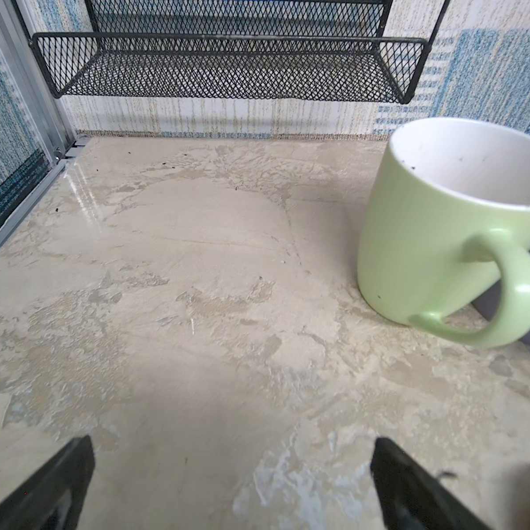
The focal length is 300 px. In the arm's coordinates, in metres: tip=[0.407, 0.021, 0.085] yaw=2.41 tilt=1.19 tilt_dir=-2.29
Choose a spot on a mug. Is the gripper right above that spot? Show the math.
Mug: pixel (476, 206)
Going straight down, the gripper lands at: (233, 469)
Offset right in the image ≈ 0.105 m
Offset up in the image ≈ 0.072 m
Image right, in the arm's axes = (cos(yaw), sin(yaw)) = (cos(2.41), sin(2.41)) = (-0.744, 0.668)
Image up, in the arm's axes = (-sin(yaw), cos(yaw)) = (-0.668, -0.744)
Move = offset right × image right + offset up × image up = 0.105 × (-0.744, 0.668) + 0.072 × (-0.668, -0.744) = (-0.126, 0.017) m
Target = tip + move = (0.407, 0.021) + (-0.126, 0.017) = (0.281, 0.038) m
Length of the move = √((-0.126)² + 0.017²) = 0.127 m
Lined up (within 0.02 m)? 0.127 ≥ 0.02, so no
